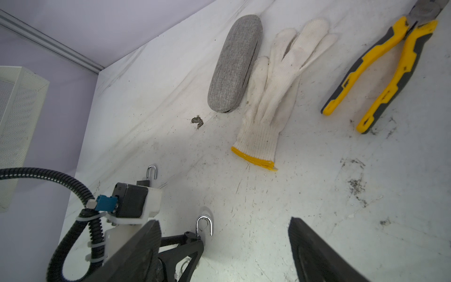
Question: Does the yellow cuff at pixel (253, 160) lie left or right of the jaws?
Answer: In this image, the yellow cuff at pixel (253, 160) sits on the gripper's right.

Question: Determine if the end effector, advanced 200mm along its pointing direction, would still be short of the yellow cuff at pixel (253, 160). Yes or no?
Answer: No.

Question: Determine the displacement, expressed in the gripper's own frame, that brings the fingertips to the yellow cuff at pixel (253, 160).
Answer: In the end effector's own frame, reaching the yellow cuff at pixel (253, 160) takes a move of 47mm right, 43mm down and 126mm forward.

